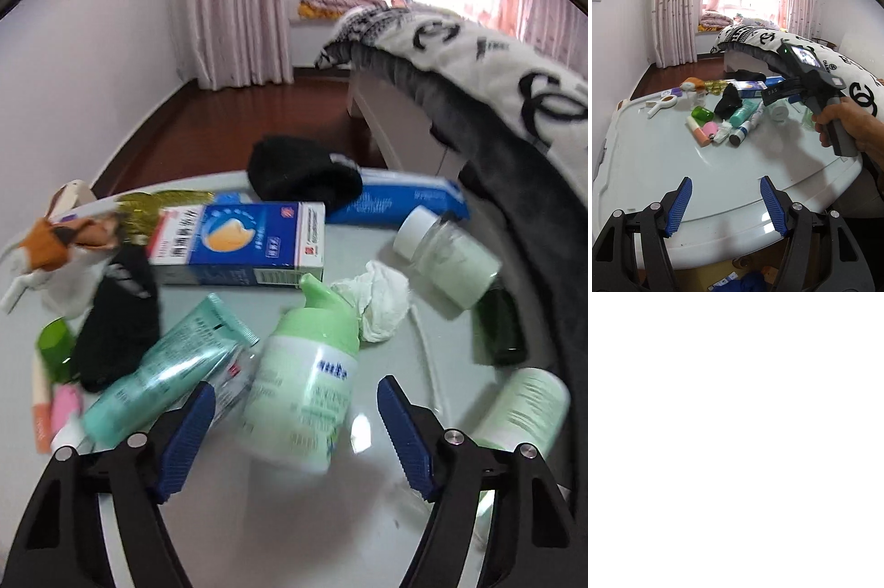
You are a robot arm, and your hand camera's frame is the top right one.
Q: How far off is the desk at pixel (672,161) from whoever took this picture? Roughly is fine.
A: 9 inches
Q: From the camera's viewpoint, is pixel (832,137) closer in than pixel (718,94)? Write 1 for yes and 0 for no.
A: 1
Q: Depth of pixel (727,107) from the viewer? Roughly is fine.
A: 11 inches
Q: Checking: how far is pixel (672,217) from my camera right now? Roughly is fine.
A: 3 inches
